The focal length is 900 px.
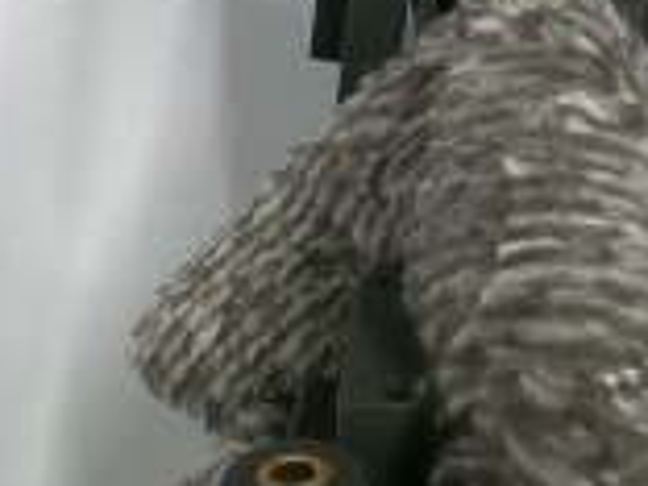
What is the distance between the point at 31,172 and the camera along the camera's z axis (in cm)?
18.0

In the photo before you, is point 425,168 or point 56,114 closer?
point 425,168

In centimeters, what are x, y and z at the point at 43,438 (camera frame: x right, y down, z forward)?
(-5.0, 3.6, 17.1)

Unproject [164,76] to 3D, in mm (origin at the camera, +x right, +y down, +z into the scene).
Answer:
(-31, -33, 188)

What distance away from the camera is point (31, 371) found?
0.173 m

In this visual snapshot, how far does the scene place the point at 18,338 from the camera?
6.84 inches

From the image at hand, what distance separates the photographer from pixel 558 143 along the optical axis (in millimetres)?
76

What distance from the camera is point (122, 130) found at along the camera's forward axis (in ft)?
0.606

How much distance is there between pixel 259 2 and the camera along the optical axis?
19.5 cm

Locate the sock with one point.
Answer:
[554,288]

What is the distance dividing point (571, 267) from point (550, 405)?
0.011 metres

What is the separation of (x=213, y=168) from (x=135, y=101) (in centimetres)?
2.0

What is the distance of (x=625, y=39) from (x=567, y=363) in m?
0.035

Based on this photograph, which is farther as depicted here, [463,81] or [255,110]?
[255,110]

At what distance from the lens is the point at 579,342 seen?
0.066 m

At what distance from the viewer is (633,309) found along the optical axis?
67mm

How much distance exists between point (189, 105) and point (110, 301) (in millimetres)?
42

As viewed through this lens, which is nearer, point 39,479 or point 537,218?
point 537,218
